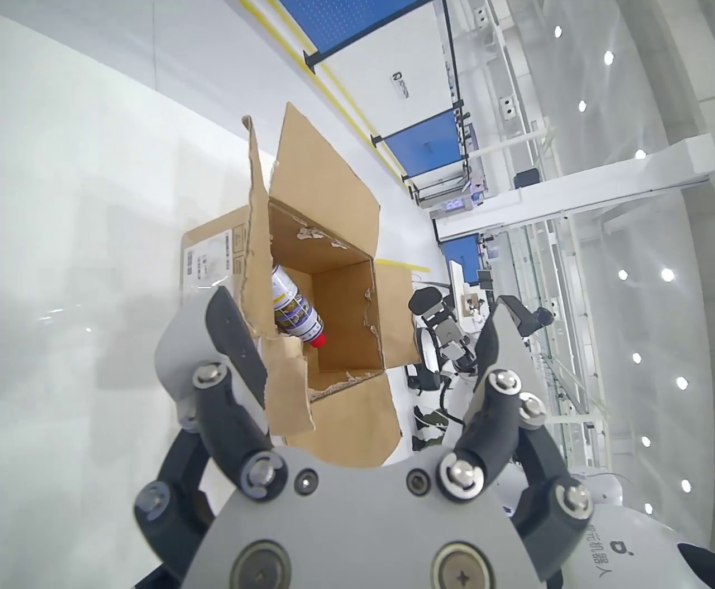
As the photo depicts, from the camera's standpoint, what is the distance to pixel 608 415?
5.195 m

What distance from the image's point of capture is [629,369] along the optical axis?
5.093 metres

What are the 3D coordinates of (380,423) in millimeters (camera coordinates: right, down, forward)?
(29, 217, 444)

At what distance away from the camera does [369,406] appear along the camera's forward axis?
0.425 metres

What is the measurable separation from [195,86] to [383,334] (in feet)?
4.634

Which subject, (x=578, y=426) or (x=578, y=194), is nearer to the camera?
(x=578, y=194)

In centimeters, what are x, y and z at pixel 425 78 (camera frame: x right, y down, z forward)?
(57.8, -205.3, 244.5)

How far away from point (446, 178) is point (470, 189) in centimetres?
74.3

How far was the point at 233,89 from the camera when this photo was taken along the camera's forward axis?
1334 millimetres

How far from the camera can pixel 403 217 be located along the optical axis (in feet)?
13.943

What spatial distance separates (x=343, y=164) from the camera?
0.434 metres

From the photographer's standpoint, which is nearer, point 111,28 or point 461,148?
point 111,28

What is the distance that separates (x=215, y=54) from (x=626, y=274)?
22.897 feet

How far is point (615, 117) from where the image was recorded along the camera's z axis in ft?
13.517

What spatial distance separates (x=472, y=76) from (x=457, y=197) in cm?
234.4

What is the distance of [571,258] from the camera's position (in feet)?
18.132

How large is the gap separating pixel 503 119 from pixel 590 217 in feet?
8.901

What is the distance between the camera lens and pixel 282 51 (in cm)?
182.4

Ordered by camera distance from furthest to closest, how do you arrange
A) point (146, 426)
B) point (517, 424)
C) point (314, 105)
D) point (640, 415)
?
point (640, 415), point (314, 105), point (146, 426), point (517, 424)

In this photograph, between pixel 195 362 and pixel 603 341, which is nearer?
pixel 195 362

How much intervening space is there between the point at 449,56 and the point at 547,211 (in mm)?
3665

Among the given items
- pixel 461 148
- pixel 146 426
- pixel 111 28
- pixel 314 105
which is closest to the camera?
pixel 146 426

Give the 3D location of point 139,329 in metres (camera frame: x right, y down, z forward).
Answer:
(-0.260, 0.041, 0.299)
